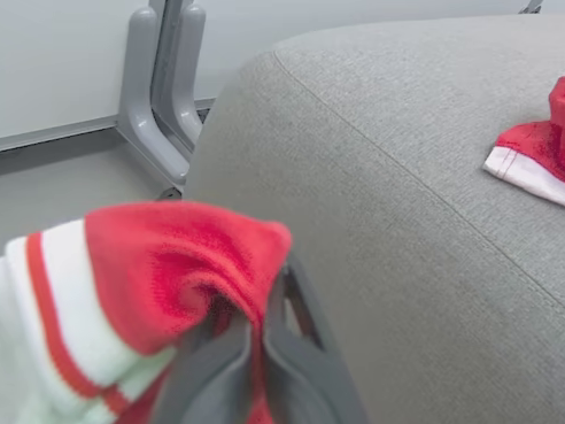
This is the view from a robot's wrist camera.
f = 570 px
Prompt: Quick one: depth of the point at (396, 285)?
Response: 418 millimeters

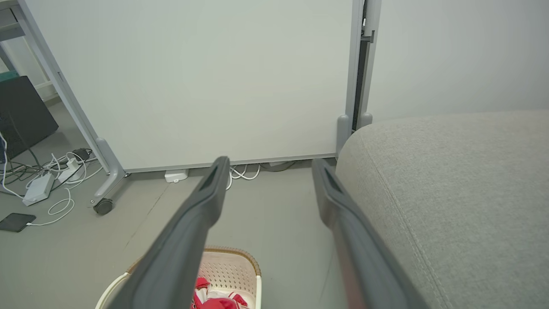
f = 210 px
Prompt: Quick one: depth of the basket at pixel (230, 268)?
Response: 472 millimeters

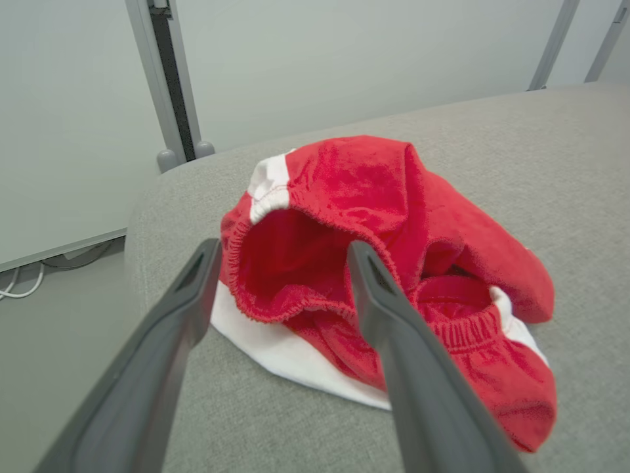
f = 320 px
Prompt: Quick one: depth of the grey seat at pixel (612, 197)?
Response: 312 millimeters

